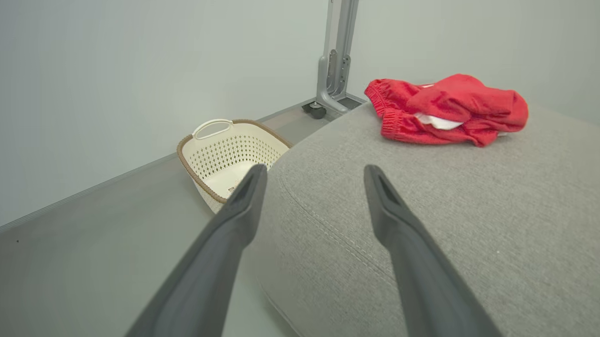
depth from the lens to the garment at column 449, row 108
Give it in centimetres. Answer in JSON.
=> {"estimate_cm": 27.2}
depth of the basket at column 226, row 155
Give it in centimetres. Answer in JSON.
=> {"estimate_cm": 71.9}
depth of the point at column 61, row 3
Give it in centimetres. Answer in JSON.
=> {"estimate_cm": 38.9}
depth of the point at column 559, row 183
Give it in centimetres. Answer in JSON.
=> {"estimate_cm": 24.4}
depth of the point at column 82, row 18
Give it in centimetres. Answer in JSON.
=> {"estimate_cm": 41.8}
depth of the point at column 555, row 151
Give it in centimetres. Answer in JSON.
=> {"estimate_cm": 28.5}
